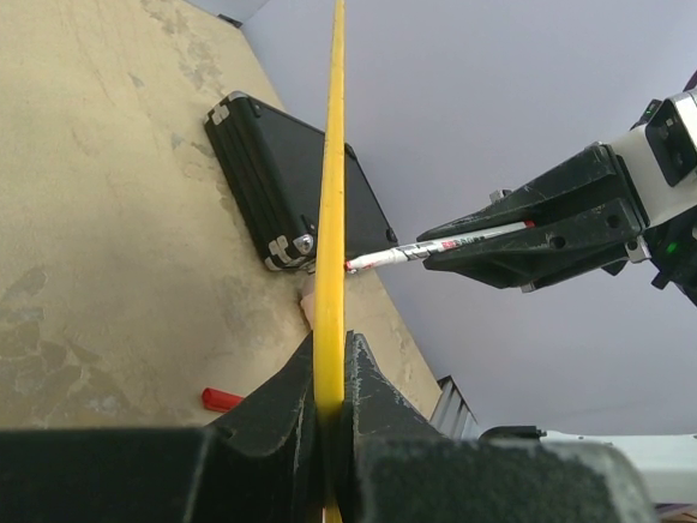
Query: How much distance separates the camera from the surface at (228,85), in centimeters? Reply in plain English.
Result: The z-distance from the camera to the surface at (228,85) is 66.3 centimeters.
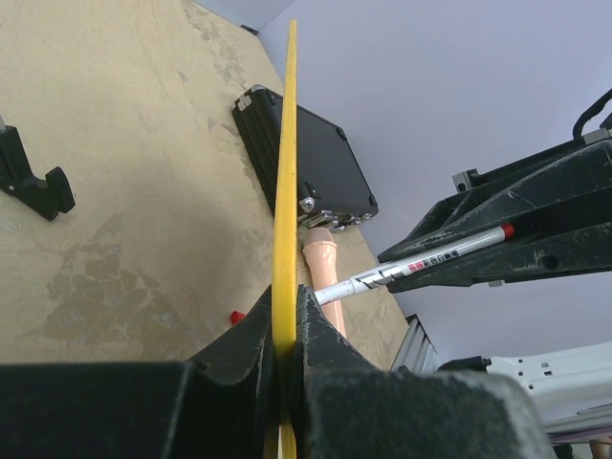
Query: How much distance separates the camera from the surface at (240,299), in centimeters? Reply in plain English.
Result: The z-distance from the camera to the surface at (240,299) is 39.8 centimeters.
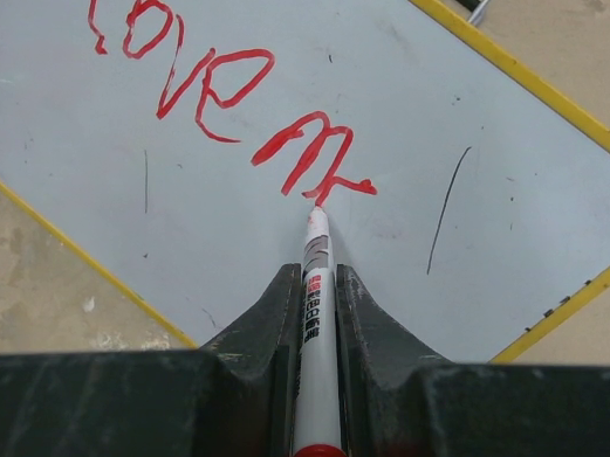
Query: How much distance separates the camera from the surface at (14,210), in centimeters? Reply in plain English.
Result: The z-distance from the camera to the surface at (14,210) is 34.5 centimeters.
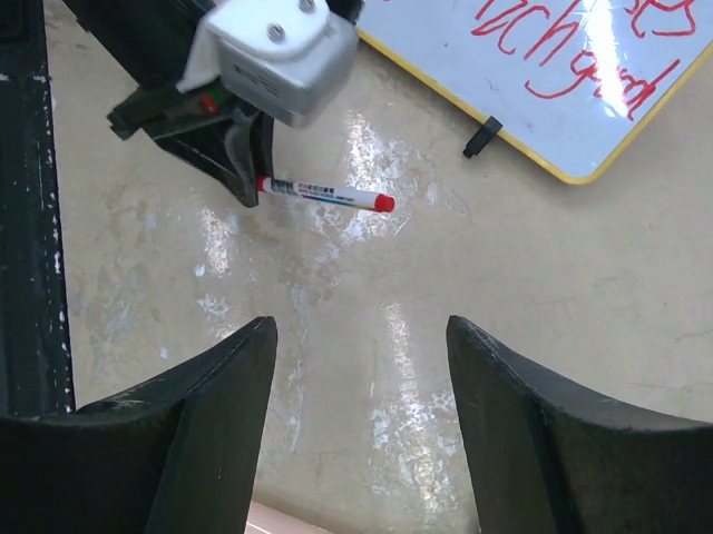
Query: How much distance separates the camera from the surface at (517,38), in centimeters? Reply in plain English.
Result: The z-distance from the camera to the surface at (517,38) is 33.5 centimeters.
